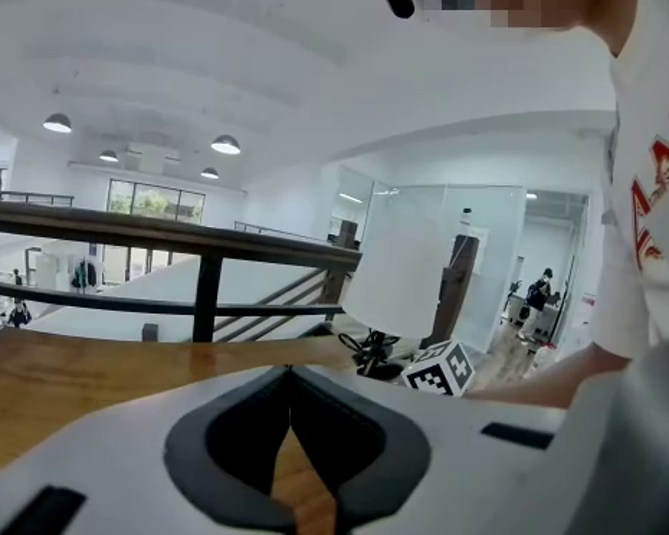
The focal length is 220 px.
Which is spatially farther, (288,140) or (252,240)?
(288,140)

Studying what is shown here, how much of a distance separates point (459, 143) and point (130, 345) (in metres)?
3.762

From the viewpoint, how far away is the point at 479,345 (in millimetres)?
2823

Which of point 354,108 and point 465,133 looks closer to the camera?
point 465,133

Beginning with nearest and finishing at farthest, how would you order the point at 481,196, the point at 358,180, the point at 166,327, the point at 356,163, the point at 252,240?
the point at 252,240
the point at 166,327
the point at 481,196
the point at 356,163
the point at 358,180

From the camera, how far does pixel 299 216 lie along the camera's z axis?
11.999 feet

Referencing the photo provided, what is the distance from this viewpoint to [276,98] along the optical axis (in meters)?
3.131

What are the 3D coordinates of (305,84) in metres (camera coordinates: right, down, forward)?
(-0.324, -2.890, 2.795)

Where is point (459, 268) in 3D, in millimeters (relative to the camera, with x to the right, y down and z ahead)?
(875, 7, 1475)

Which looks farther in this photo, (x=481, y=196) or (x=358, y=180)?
(x=358, y=180)

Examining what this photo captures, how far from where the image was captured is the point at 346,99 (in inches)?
93.06

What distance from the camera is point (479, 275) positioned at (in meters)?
2.943

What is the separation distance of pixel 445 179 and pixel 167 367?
12.702 feet

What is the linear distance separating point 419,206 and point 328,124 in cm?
205.2

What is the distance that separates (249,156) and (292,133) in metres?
2.174

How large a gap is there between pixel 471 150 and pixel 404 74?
1.586 m

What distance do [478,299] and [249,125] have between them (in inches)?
207.22

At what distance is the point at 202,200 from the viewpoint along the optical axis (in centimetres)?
529.4

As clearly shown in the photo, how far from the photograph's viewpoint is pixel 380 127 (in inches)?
78.02

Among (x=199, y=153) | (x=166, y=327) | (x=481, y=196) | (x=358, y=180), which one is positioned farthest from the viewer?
(x=199, y=153)

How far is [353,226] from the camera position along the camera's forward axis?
8.210 ft

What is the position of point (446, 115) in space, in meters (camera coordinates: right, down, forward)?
(0.934, -1.170, 1.476)

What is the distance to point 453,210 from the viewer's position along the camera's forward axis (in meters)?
3.253
